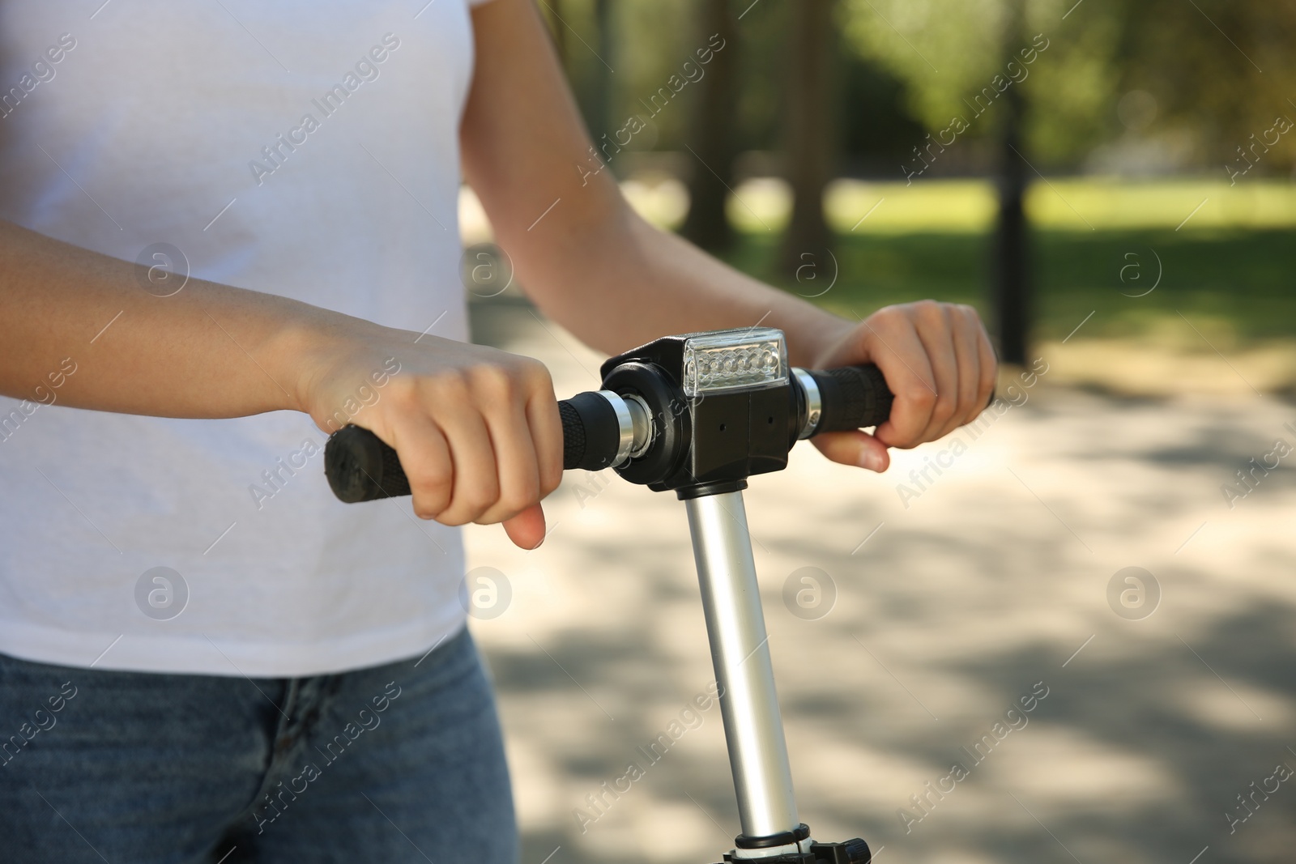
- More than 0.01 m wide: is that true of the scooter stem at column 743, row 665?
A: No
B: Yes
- B
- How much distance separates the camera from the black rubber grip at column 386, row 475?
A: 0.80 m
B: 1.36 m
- A
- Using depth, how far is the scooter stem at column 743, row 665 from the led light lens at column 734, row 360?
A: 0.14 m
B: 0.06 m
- A
